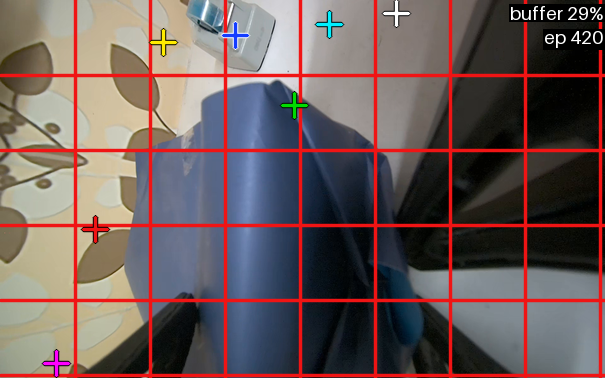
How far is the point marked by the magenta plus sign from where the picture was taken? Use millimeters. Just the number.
408
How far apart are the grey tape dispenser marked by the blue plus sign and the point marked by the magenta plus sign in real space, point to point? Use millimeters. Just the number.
650
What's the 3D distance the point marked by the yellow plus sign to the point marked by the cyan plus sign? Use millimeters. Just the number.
453
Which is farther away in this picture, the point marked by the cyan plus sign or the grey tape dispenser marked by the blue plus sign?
grey tape dispenser marked by the blue plus sign
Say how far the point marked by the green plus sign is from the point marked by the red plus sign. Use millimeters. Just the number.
541
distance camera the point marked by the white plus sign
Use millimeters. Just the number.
127
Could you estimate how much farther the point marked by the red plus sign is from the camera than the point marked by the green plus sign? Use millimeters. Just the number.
347
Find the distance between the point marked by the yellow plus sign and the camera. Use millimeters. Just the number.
445
